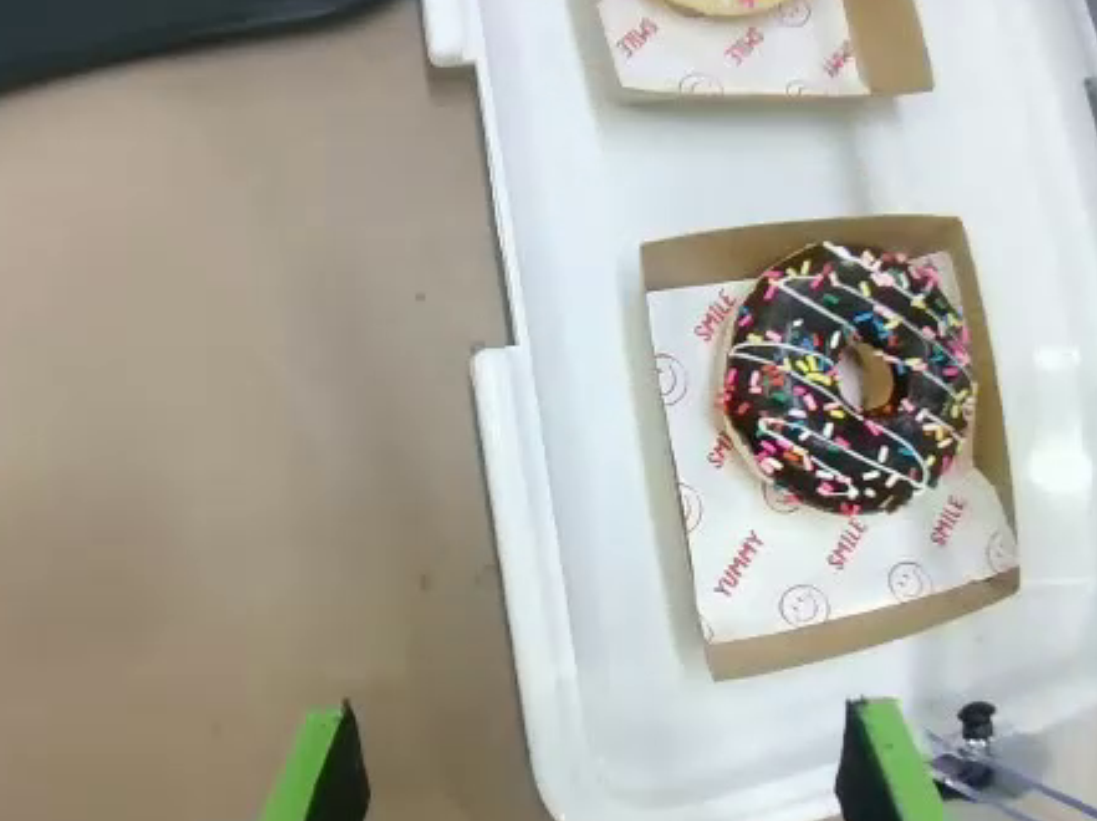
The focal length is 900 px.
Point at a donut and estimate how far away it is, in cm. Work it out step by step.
Location: (844, 456)
Endpoints: (829, 512), (867, 248)
Apparent span = sqrt((867 - 829)^2 + (512 - 248)^2) = 267 px
True span: about 9.0 cm
Depth = focal length * true span / apparent span = 900 * 9.0 / 267 = 30.3 cm
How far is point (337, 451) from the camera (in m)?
0.294
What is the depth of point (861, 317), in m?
0.284
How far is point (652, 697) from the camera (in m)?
0.302
